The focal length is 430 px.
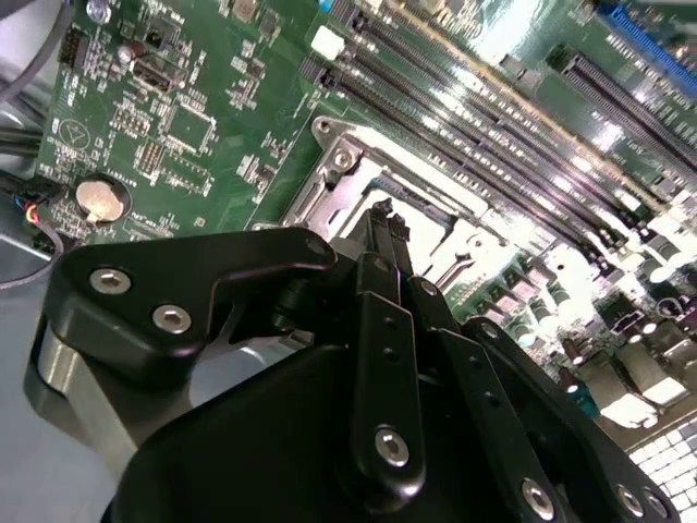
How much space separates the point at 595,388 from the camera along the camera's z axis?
0.22 m

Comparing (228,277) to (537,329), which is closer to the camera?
(228,277)

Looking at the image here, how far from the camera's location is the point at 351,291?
10.9 centimetres

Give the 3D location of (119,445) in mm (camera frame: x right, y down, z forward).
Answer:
(-34, 28, 64)

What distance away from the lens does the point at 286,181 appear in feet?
0.60

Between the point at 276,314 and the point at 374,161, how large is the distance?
3.37 inches

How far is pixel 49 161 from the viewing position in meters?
0.18

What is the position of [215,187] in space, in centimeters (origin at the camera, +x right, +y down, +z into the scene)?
(-5.7, -3.1, 18.5)

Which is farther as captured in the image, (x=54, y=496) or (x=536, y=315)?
(x=536, y=315)

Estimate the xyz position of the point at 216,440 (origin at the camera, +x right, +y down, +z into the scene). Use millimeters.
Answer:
(-18, 26, 60)

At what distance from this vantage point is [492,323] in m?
0.12

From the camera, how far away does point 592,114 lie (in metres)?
0.16

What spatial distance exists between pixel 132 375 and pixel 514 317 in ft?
0.63

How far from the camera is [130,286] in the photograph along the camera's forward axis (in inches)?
2.87

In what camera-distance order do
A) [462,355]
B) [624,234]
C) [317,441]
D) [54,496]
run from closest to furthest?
[317,441] → [462,355] → [54,496] → [624,234]

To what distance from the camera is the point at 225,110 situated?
167 millimetres

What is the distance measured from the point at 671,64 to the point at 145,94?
0.618 ft

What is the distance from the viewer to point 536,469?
0.07 metres

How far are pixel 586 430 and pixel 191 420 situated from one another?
0.08 meters

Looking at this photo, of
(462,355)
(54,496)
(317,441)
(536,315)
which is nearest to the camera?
(317,441)

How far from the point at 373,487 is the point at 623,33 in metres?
0.17

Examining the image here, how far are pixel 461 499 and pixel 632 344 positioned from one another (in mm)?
200

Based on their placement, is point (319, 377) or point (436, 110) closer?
point (319, 377)
